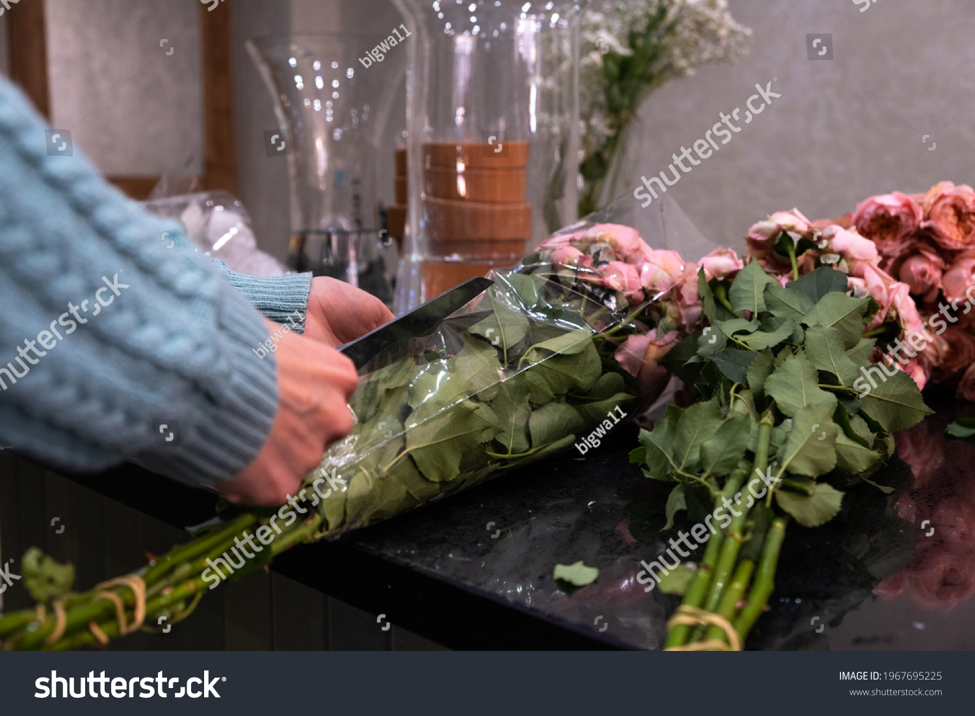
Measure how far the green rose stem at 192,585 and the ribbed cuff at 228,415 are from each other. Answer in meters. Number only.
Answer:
0.125
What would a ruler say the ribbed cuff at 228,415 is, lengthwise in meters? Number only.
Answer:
0.118
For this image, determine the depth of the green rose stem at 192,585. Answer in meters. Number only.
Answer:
0.790
